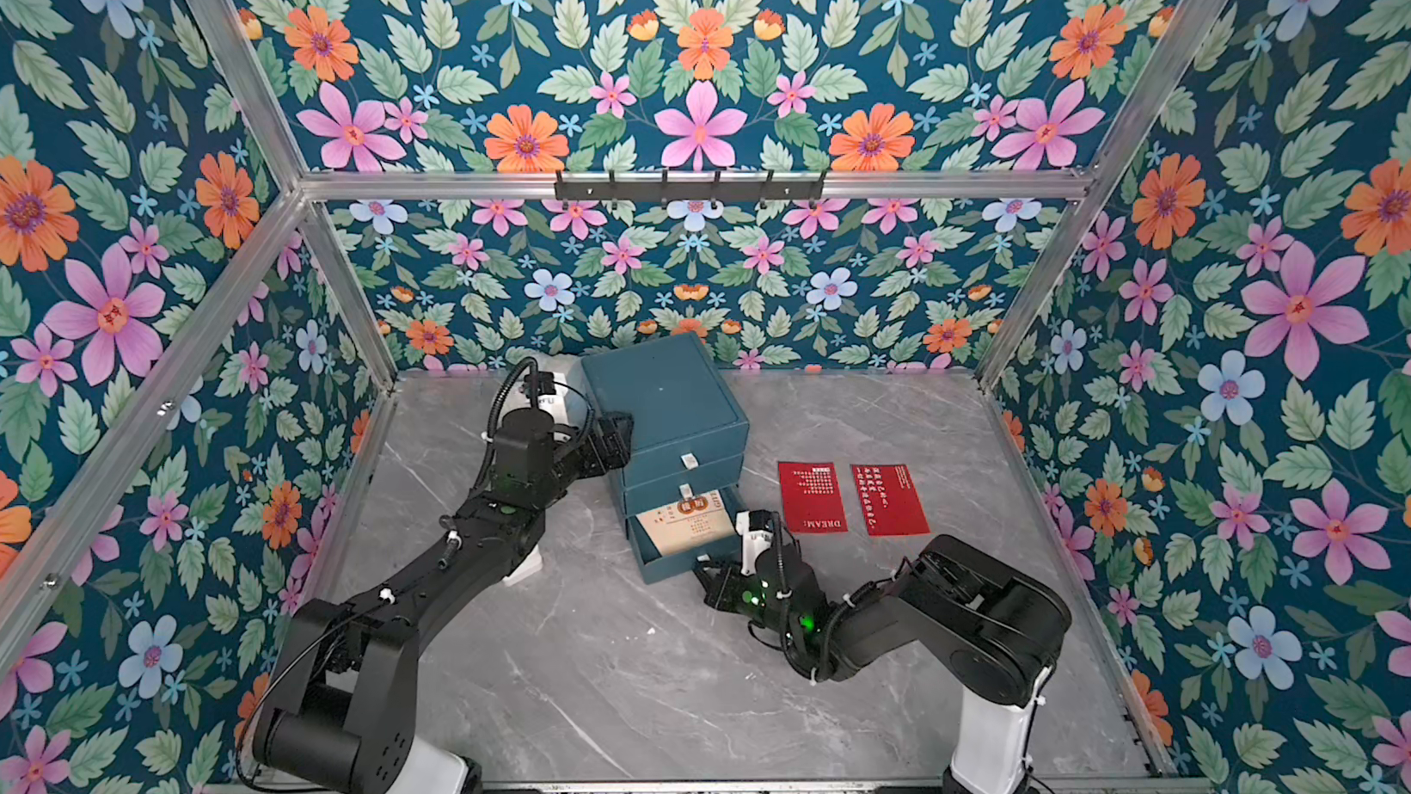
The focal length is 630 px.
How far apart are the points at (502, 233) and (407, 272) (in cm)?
19.3
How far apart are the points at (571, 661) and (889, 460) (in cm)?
63.2
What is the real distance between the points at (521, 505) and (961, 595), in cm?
44.3
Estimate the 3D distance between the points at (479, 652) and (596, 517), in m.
0.27
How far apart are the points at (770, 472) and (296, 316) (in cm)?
80.6
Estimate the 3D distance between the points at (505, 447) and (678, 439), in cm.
26.4
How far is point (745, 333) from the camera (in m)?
1.19
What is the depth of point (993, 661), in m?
0.49
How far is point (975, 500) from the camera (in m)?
1.04
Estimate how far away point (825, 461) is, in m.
1.09
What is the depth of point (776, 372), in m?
1.24
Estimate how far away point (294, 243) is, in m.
0.98
